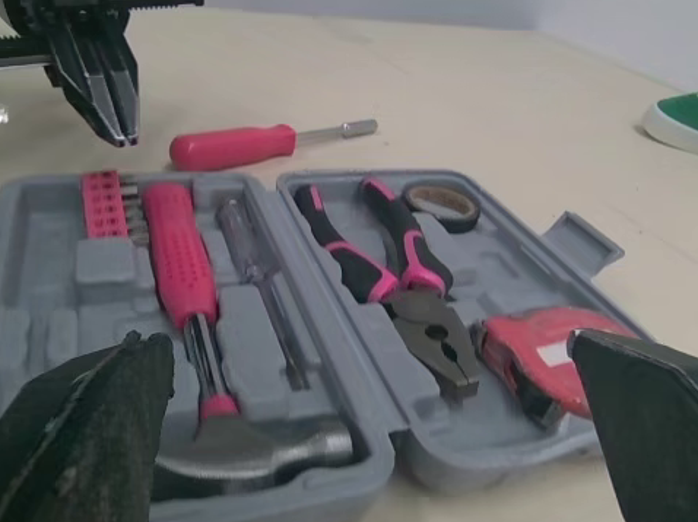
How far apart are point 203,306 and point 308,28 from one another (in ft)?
1.878

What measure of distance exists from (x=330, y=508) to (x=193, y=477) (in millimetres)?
38

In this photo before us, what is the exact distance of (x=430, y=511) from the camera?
0.169 meters

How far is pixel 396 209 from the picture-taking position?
0.290m

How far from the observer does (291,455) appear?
165mm

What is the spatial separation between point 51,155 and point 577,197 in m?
0.332

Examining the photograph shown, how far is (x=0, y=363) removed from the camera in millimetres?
175

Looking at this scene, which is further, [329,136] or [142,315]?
[329,136]

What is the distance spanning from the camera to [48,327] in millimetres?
195

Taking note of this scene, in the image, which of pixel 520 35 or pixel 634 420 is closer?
pixel 634 420

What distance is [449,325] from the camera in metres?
0.224

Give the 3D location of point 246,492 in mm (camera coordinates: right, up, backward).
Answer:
(-28, -63, -154)

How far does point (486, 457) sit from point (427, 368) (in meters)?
0.043

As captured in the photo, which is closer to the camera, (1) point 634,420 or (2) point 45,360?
(1) point 634,420

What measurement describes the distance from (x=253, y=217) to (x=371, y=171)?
0.084 meters

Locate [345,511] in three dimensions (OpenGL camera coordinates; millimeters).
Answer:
(-1, -69, -155)

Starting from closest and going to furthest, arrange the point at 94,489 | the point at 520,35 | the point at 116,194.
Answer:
the point at 94,489 < the point at 116,194 < the point at 520,35

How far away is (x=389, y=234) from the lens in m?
0.283

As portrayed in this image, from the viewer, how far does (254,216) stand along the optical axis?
0.898 ft

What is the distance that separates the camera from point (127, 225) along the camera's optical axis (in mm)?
251

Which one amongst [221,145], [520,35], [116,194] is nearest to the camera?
[116,194]

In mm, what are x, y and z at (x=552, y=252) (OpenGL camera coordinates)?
(98, 4, -279)
